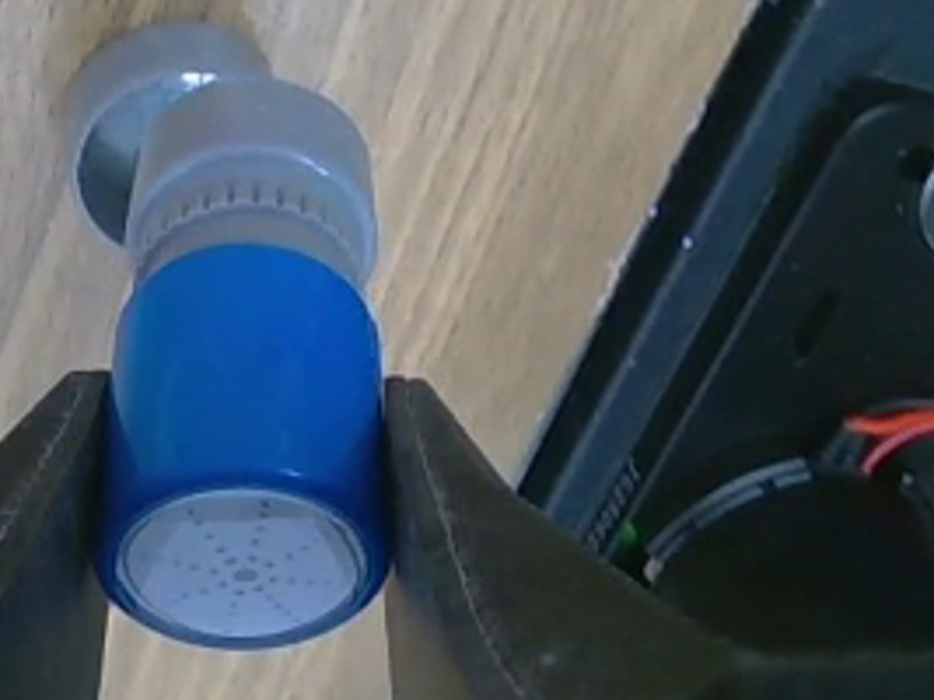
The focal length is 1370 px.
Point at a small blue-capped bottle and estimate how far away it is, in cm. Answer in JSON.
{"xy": [243, 530], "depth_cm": 11.9}
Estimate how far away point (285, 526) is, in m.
0.119
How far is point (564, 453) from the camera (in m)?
0.264
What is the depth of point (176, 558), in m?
0.122
